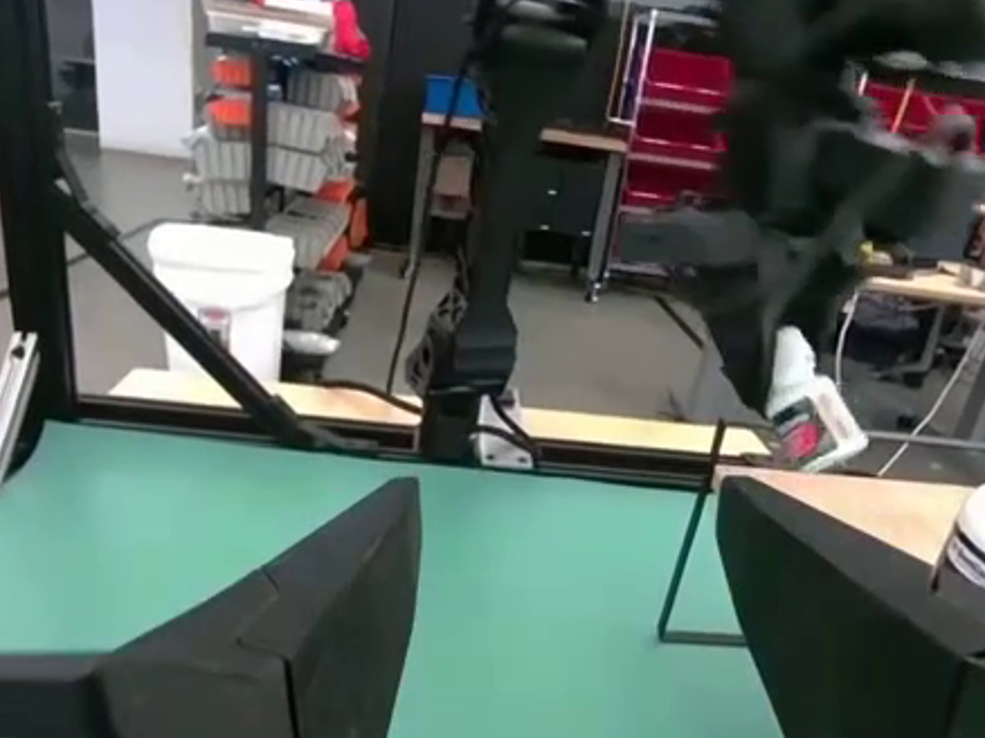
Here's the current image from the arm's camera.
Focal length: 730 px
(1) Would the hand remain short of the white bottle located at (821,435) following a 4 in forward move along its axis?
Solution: yes
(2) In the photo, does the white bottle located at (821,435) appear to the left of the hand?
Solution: no
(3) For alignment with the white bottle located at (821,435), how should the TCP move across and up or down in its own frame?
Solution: right 5.9 in, then down 3.7 in
